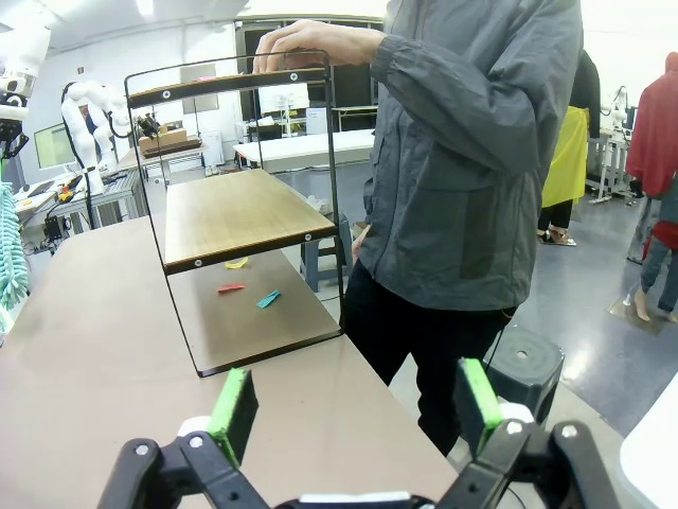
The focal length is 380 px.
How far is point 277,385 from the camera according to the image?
441 millimetres

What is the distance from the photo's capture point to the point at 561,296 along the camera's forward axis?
78.37 inches

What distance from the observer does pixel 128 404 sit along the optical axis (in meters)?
0.406

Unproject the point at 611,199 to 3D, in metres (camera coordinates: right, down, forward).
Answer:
(3.109, -0.740, 3.549)

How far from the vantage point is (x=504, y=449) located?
8.5 cm

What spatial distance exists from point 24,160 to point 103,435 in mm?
5981

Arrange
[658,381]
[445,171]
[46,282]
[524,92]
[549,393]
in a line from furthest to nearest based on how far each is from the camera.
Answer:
[658,381] → [549,393] → [46,282] → [445,171] → [524,92]

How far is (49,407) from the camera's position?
0.384 meters

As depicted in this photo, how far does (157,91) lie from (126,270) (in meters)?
0.555

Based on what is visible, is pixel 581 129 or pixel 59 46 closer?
pixel 581 129

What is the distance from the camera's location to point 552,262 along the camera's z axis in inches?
93.47

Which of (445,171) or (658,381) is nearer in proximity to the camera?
(445,171)

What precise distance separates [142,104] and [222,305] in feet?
1.222

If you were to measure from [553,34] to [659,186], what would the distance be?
1661 millimetres

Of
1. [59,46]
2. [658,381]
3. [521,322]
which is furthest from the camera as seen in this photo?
[59,46]

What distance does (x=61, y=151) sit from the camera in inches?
89.57

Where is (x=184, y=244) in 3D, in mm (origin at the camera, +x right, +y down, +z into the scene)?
(-185, -24, 429)

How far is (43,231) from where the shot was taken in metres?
1.935

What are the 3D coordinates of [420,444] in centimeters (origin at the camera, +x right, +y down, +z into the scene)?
(8.0, 18.2, 35.0)

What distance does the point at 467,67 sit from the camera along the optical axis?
0.389 meters

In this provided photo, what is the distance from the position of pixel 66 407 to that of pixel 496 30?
29.26 inches

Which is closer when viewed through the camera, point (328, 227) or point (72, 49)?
point (328, 227)

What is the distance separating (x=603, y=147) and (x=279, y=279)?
4.677 metres
